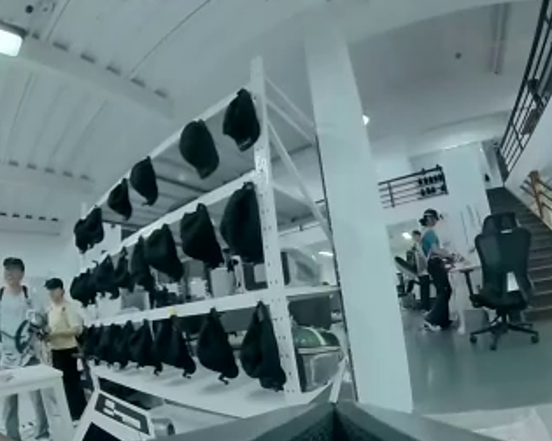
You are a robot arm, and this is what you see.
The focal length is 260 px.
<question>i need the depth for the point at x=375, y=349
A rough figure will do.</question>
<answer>108 cm</answer>
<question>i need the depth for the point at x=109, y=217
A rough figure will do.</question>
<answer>191 cm</answer>
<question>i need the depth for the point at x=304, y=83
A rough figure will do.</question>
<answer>228 cm</answer>
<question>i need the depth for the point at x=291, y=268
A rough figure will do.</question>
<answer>108 cm</answer>
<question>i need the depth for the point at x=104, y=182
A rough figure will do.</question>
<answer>355 cm</answer>
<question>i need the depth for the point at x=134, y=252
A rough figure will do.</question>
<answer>134 cm</answer>
